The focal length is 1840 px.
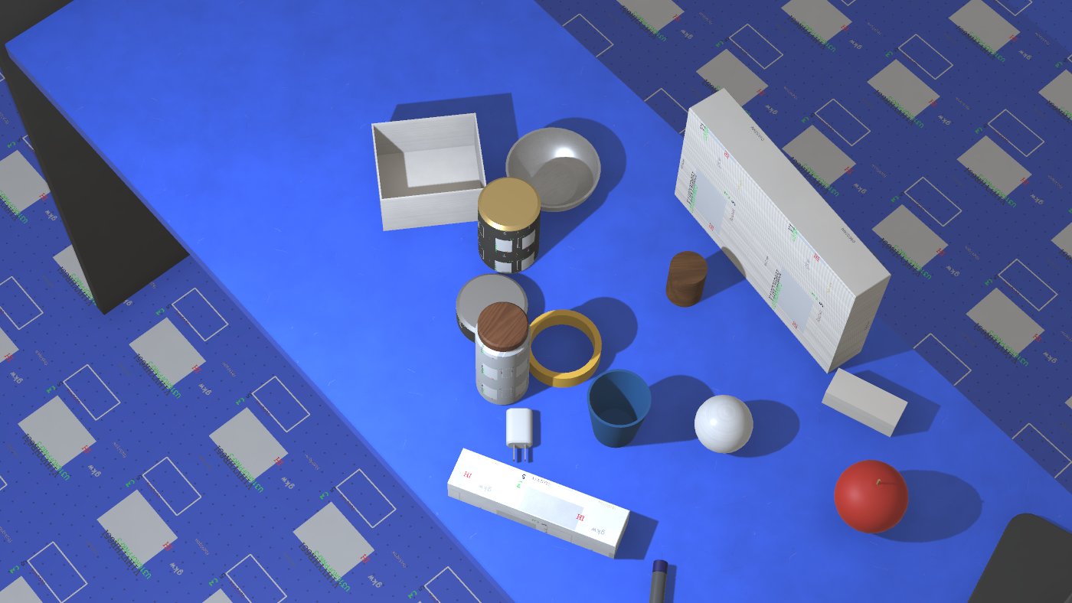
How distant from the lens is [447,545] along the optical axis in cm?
283.9

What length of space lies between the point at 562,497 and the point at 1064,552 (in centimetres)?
56.7

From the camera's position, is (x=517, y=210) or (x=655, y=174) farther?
(x=655, y=174)

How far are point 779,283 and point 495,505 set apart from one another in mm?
426

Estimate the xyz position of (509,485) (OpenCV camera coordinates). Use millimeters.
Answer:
(-29, 206, 2050)

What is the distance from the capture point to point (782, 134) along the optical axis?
3.211m

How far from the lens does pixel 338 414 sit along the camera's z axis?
7.050 feet

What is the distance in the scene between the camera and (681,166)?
221.6 centimetres

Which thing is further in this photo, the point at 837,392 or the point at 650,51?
the point at 650,51

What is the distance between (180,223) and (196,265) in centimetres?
82.7

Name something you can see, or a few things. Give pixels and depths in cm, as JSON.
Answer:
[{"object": "box", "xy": [779, 231], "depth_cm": 207.7}, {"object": "bowl", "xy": [556, 167], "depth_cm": 229.0}]

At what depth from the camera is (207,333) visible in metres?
3.002

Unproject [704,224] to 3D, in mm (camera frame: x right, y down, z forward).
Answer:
(206, -94, 2249)

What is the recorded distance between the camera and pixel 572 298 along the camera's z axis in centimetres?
220.8

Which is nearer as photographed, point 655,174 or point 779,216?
point 779,216

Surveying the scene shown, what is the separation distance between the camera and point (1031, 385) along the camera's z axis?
2.991m

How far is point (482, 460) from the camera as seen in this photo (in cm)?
206.3

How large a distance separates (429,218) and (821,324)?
19.39 inches
